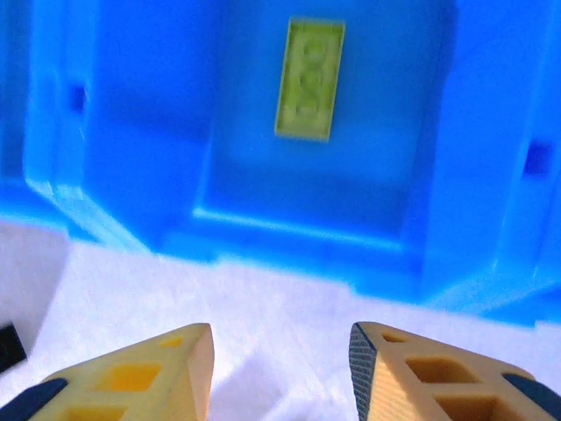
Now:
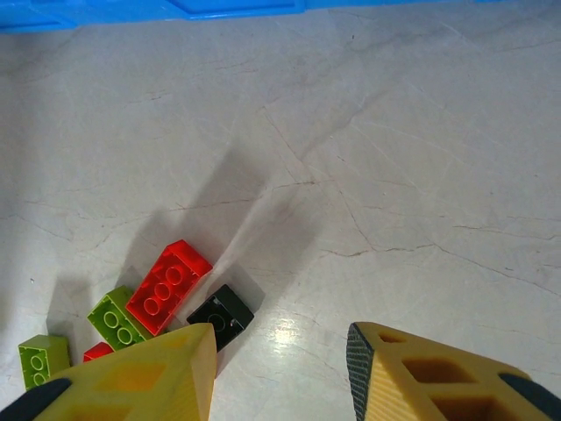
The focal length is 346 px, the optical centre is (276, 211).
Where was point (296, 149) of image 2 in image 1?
[318, 370]
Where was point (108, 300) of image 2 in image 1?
out of view
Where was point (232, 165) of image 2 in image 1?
[251, 372]
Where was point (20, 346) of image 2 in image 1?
out of view
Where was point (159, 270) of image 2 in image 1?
out of view
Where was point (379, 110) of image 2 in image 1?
hidden
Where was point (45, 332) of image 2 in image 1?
out of view
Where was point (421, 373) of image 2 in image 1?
on the gripper
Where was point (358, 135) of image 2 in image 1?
hidden
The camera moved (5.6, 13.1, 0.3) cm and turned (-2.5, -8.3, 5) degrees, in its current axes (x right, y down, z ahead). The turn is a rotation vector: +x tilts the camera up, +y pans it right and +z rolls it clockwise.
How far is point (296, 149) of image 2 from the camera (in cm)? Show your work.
Same point in image 1: (318, 370)
Lens distortion: small
With the camera's turn undone = (318, 370) rotated by (2.5, 8.3, -5) degrees = (382, 350)
Shift in y = 350 - 149 = 201 px
Pixels from centre = 350 - 211 = 139 px
Depth = (focal length × move down - pixels from centre × move ahead) / shift = (346 × 13.1 - 139 × 0.3) / 201 = (4532.6 - 41.7) / 201 = 4490.9 / 201 = 22.3 cm
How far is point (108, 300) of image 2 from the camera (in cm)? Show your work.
Same point in image 1: out of view, so can't triangulate
Estimated depth ≈ 26.1 cm
